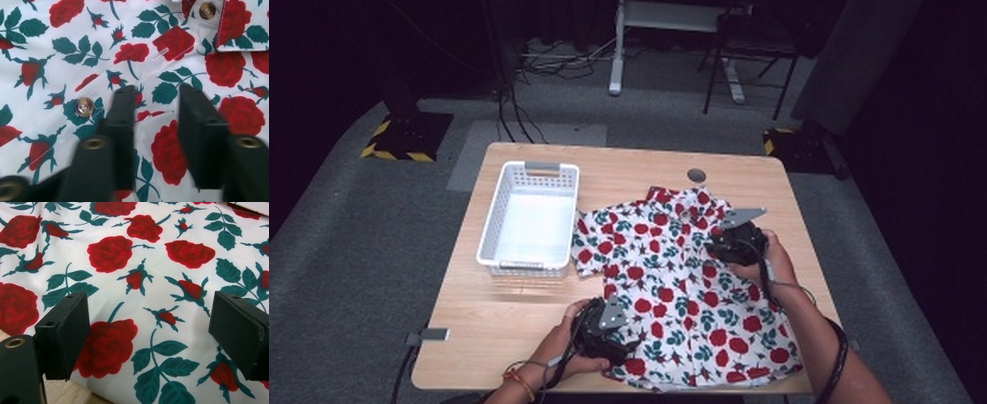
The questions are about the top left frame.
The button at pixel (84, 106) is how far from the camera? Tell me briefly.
16.1 centimetres, roughly.
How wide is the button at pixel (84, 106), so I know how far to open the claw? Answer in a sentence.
I'd say 1.2 centimetres.
